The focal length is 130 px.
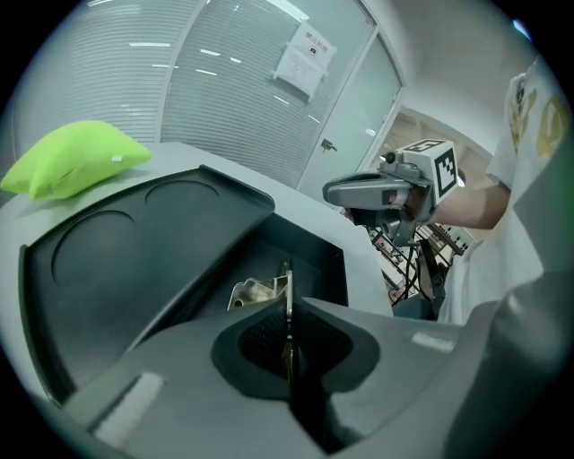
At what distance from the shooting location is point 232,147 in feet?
2.34

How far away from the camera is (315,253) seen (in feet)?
0.65

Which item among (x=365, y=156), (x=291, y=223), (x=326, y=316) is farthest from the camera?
(x=365, y=156)

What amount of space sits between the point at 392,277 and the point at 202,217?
2102mm

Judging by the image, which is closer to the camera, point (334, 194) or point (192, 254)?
point (192, 254)

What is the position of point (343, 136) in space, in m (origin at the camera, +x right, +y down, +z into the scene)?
(0.521, -0.904, 1.089)

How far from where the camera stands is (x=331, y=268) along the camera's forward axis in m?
0.19

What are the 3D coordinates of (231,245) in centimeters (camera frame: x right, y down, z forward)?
(-4.6, 1.2, 10.6)

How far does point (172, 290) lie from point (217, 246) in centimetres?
4.5

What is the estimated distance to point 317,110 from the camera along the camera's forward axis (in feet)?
2.60

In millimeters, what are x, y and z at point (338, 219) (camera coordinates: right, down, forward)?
(166, -39, 432)

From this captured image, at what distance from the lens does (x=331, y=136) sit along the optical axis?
3.357 feet

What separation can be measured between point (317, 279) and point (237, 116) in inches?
34.87

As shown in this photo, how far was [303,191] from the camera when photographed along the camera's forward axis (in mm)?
1314

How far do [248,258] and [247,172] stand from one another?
0.38 m

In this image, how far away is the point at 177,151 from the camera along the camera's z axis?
0.40m

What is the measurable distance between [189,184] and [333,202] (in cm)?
18.5

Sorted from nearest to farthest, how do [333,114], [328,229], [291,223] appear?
[291,223]
[328,229]
[333,114]

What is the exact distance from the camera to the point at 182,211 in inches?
4.30

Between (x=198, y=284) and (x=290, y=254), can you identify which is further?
(x=290, y=254)

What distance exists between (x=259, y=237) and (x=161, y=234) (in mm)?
134

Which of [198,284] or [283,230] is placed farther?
[283,230]

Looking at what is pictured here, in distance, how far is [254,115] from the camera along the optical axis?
2.096 feet
